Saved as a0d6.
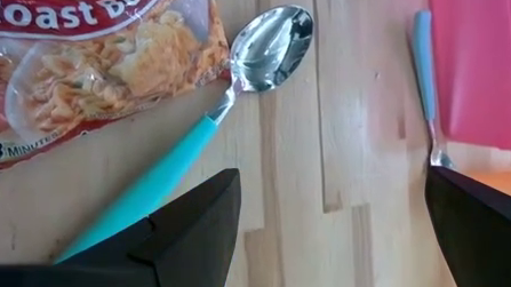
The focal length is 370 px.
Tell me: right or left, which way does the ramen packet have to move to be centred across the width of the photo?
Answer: right
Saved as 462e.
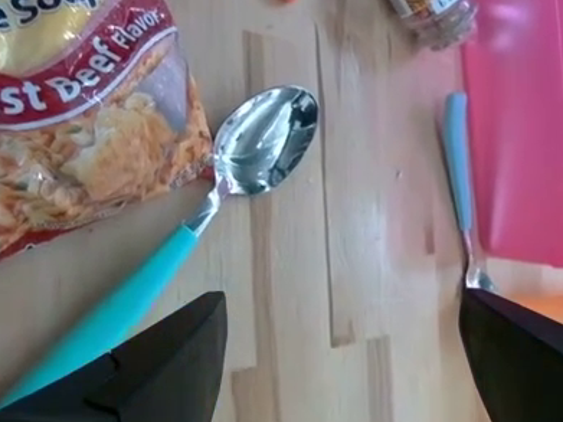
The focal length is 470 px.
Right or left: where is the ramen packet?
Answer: left
